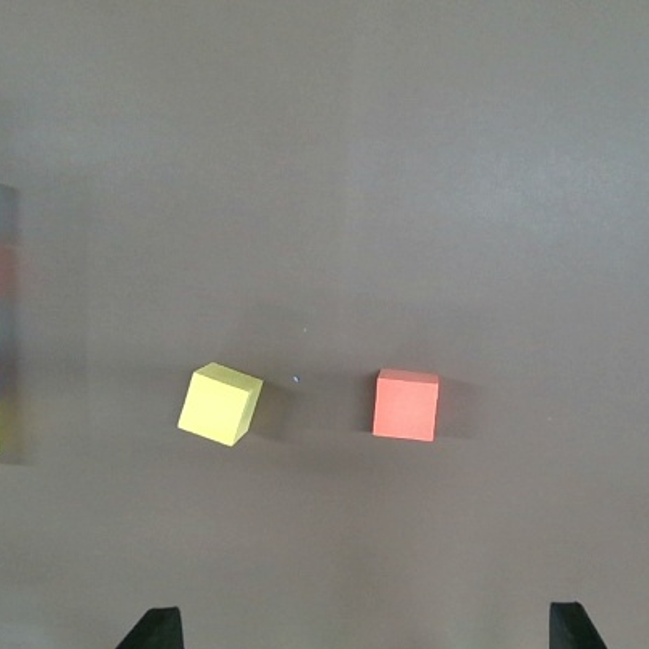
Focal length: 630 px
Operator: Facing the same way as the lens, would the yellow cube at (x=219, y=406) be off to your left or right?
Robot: left
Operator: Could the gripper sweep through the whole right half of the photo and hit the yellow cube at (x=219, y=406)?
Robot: no
